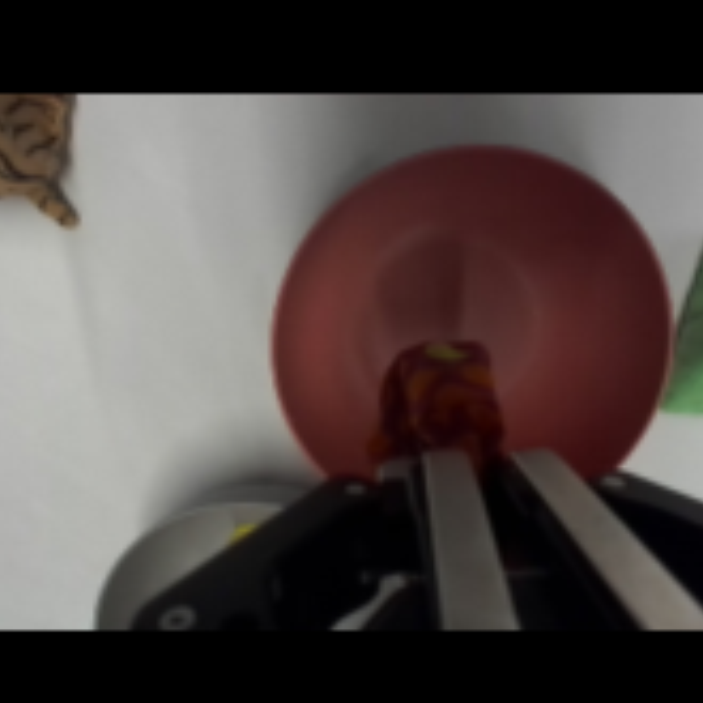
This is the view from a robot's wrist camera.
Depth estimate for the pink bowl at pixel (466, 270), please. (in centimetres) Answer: 27.2
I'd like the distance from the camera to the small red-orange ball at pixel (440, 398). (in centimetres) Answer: 13.7
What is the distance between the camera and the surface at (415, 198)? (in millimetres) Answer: 241
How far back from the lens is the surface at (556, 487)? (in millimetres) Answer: 101
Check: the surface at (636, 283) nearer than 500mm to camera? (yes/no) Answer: yes
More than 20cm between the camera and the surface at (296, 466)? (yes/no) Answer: yes
